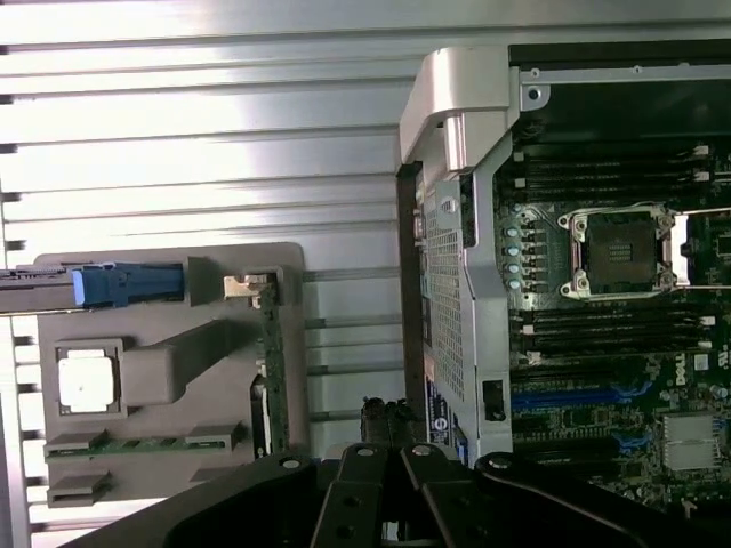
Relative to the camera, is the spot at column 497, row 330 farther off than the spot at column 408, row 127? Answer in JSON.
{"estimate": false}

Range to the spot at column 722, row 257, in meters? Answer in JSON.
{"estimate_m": 0.37}

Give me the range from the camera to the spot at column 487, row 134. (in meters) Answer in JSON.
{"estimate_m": 0.21}

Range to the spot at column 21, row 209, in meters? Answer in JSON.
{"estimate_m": 0.37}

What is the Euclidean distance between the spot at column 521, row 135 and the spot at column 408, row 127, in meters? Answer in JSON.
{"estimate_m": 0.11}

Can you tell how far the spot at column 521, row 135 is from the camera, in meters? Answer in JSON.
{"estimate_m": 0.34}

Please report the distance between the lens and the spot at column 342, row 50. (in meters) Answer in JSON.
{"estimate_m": 0.37}

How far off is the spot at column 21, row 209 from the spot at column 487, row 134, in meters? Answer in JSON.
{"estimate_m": 0.38}

